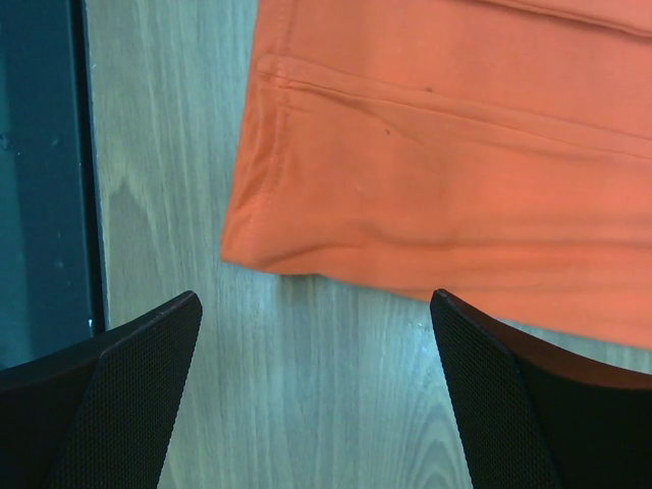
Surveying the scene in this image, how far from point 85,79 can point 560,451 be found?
25.7 centimetres

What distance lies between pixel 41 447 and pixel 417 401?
0.182 m

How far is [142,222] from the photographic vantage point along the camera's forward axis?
21.8 centimetres

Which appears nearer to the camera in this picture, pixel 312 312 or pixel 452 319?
pixel 452 319

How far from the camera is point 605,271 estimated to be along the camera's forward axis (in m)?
0.194

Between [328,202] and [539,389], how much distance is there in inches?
5.73

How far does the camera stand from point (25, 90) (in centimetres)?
21.5

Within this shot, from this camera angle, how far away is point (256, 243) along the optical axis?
21.0 centimetres

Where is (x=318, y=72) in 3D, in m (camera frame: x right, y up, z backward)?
(-0.005, 0.085, -0.195)

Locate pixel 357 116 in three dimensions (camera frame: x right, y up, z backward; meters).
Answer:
(0.014, 0.064, -0.196)

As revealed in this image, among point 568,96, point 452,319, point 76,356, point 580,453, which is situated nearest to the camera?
point 580,453

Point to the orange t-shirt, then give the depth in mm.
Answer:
(459, 132), 190 mm

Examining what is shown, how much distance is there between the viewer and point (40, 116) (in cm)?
21.7

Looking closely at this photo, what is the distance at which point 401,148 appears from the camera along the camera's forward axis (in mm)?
195

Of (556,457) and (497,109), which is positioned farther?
(497,109)

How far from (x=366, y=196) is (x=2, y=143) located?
0.670 ft

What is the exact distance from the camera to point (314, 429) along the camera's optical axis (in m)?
0.223

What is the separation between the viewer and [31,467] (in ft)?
0.218
